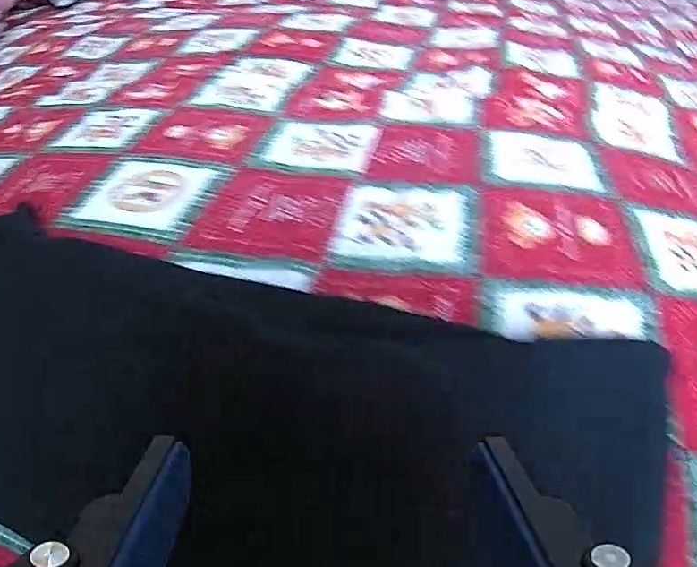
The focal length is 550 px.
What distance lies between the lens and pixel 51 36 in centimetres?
74.5

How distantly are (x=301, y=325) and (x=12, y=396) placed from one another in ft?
0.477

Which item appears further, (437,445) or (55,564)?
(437,445)

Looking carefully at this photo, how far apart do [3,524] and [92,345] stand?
0.097m

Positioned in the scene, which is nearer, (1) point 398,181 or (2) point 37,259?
(2) point 37,259

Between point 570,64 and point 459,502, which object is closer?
point 459,502

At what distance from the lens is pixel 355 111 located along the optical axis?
46.7 centimetres

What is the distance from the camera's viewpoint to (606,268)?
0.283 meters

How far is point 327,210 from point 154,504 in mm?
270

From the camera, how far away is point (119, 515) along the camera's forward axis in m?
0.081

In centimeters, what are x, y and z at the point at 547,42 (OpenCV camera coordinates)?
(25.6, -30.8, 62.5)

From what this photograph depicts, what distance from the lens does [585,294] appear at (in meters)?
0.267

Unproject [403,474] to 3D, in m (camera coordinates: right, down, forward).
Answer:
(0.021, 0.069, 0.192)

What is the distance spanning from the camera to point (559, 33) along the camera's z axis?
676mm

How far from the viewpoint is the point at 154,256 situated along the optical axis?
0.307m

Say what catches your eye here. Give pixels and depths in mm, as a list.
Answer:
- pants (231, 394): 221 mm

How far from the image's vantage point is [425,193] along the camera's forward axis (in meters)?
0.357

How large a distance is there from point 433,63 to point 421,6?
276 mm
